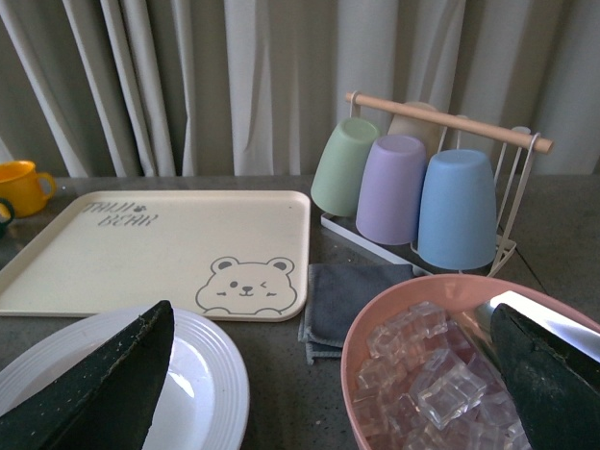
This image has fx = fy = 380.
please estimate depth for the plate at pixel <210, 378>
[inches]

12.5in.

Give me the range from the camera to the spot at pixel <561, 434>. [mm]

76mm.

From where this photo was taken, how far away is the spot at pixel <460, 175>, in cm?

34.6cm.

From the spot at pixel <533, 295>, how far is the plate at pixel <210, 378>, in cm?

26.6cm.

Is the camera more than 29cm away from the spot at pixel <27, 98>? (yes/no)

Yes.

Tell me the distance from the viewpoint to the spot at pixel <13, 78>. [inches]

24.6in.

